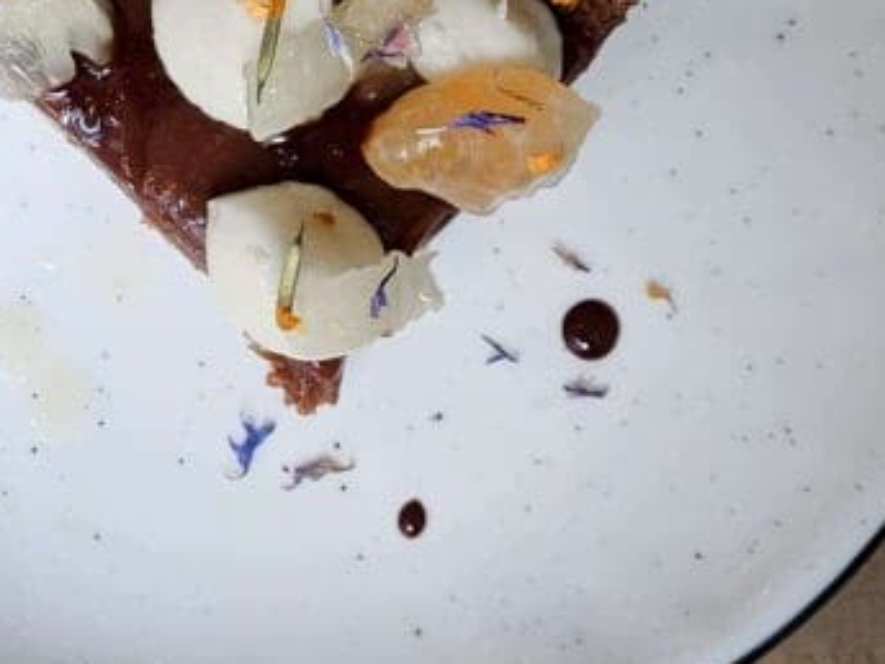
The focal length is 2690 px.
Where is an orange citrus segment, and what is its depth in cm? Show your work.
Position in the image: (482, 135)
Edge pixels: (361, 153), (600, 114)
Apparent size = √((600 - 361)² + (153 - 114)²) = 242 px
True size ≈ 3.1 cm
Depth = focal length · true size / apparent size = 2690 · 3.1 / 242 = 34.5 cm
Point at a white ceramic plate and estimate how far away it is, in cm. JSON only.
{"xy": [68, 322], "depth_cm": 36.4}
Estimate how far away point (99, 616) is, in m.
0.357
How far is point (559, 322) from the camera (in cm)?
36.0
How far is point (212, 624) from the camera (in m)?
0.357
